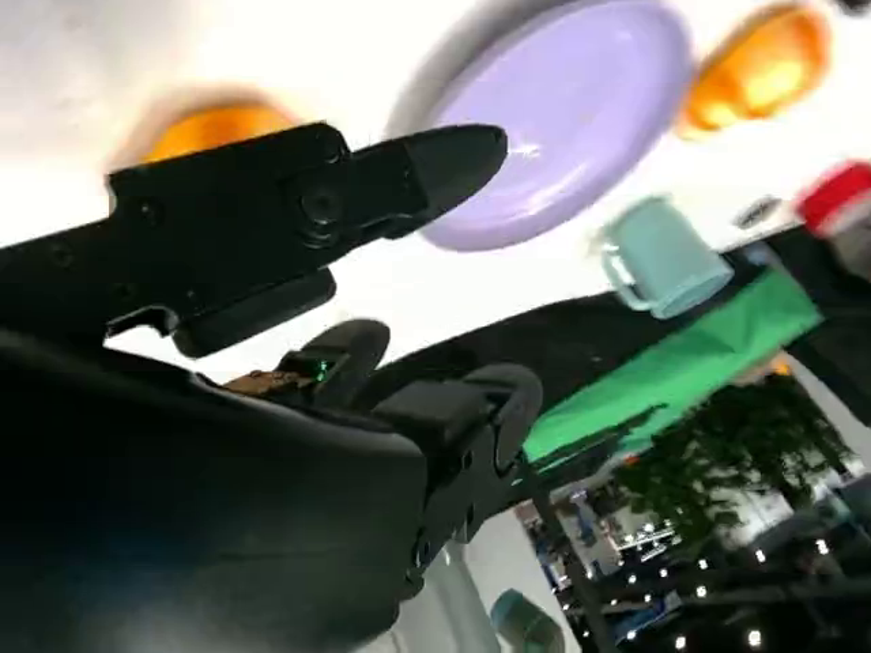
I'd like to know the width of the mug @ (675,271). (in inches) That'd be about 4.8 in.
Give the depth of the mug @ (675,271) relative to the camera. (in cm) The mug @ (675,271) sits about 49.8 cm away.
